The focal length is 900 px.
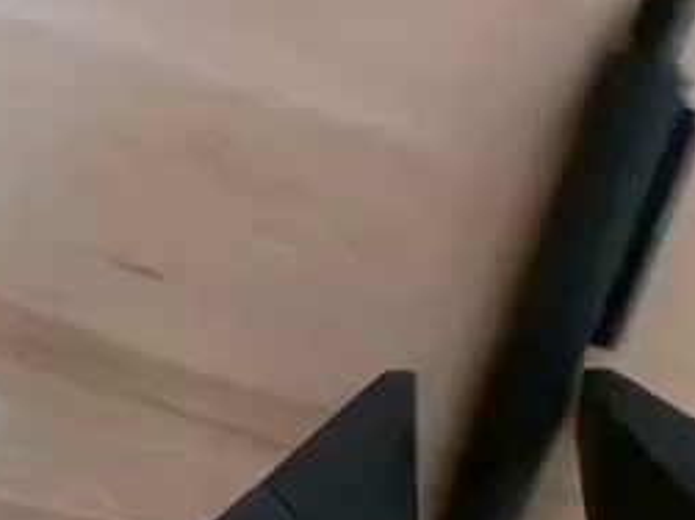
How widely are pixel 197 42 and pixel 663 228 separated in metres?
0.057

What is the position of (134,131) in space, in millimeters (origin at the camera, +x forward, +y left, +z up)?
(104, 24, 15)

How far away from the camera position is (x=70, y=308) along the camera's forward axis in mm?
111

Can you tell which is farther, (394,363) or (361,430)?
(394,363)

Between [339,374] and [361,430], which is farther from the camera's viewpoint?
[339,374]

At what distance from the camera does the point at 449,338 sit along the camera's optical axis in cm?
10.8

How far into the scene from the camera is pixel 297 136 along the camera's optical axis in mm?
103

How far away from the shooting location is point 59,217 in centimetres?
10.8

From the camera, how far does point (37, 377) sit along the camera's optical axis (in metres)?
0.113

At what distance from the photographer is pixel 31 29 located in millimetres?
102

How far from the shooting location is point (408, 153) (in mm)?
103

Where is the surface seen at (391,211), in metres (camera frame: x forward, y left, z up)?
(0.105, -0.005, 0.006)

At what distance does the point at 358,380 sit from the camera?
11.1 centimetres

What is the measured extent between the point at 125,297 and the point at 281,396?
0.022 meters

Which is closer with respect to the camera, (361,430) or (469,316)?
(361,430)

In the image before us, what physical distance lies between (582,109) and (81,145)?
0.057m

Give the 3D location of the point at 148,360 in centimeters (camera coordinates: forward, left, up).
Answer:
(11.2, 2.4, -1.2)

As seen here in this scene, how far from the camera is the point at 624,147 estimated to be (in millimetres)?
98

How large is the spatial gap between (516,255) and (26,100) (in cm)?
5.9

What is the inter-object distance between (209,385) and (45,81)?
0.040 metres

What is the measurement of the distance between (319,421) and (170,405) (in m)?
0.019
